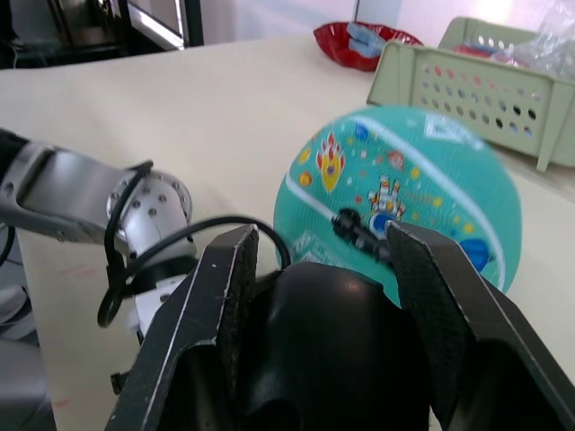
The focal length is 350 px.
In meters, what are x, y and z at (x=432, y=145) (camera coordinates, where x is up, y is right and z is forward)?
(0.040, 0.086, 0.208)

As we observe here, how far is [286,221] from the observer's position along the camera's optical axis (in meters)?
0.258

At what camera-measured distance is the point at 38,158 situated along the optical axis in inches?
9.13

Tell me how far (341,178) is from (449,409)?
180 mm

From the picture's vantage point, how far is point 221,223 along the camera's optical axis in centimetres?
21.6

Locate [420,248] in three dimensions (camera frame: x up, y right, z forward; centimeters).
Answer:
(-0.8, 2.9, 7.5)

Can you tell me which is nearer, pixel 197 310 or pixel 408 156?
pixel 197 310

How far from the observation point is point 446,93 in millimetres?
496

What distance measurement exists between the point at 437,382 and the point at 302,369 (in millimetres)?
26

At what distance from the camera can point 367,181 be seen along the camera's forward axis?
0.742 feet

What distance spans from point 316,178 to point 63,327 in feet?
0.741

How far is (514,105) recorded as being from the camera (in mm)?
450

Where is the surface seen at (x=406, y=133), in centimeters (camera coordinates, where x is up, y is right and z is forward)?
(4.8, 7.3, 21.4)

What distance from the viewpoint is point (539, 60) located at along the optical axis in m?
0.451

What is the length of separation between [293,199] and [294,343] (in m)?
0.186

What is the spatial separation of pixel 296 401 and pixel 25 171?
0.243 metres

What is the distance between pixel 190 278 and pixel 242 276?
0.47 inches

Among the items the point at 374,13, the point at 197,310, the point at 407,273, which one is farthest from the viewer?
the point at 374,13

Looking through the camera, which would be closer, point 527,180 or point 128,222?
point 128,222

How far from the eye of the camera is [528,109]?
44.1 cm

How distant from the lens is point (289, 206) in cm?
25.4

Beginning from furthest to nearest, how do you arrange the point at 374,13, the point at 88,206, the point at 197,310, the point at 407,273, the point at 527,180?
the point at 374,13 → the point at 527,180 → the point at 88,206 → the point at 407,273 → the point at 197,310

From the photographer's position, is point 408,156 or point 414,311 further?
point 408,156
